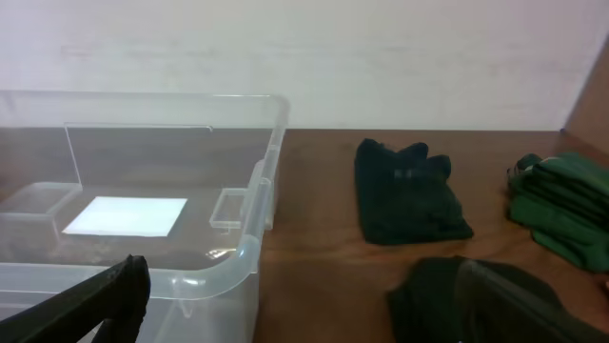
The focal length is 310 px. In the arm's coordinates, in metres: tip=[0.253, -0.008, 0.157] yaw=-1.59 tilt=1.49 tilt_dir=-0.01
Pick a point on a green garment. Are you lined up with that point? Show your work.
Green garment: at (561, 206)
Spot straight below the gripper: below the image
Offset right in the image ≈ 0.284 m
Offset up in the image ≈ 0.216 m
Image right, in the arm's axes = (cos(yaw), sin(yaw)) = (cos(-1.59), sin(-1.59)) = (-0.019, -1.000)
Image up, in the arm's axes = (-sin(yaw), cos(yaw)) = (1.000, -0.019)
Move = offset right × image right + offset up × image up = 0.284 × (-0.019, -1.000) + 0.216 × (1.000, -0.019) = (0.211, -0.288) m
New position = tip + move = (0.253, -0.008) + (0.211, -0.288) = (0.464, -0.296) m
Distance to move = √(0.211² + (-0.288)²) = 0.357 m
Lined up (within 0.02 m)? 0.357 ≥ 0.02, so no
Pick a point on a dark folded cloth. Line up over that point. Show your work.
Dark folded cloth: at (409, 191)
Spot straight below the gripper: below the image
Offset right in the image ≈ 0.122 m
Offset up in the image ≈ 0.248 m
Image right, in the arm's axes = (cos(yaw), sin(yaw)) = (cos(-1.59), sin(-1.59)) = (-0.019, -1.000)
Image up, in the arm's axes = (-sin(yaw), cos(yaw)) = (1.000, -0.019)
Move = offset right × image right + offset up × image up = 0.122 × (-0.019, -1.000) + 0.248 × (1.000, -0.019) = (0.246, -0.127) m
New position = tip + move = (0.253, -0.008) + (0.246, -0.127) = (0.499, -0.135) m
Distance to move = √(0.246² + (-0.127)²) = 0.277 m
Lined up already (within 0.02 m)? 0.277 ≥ 0.02, so no
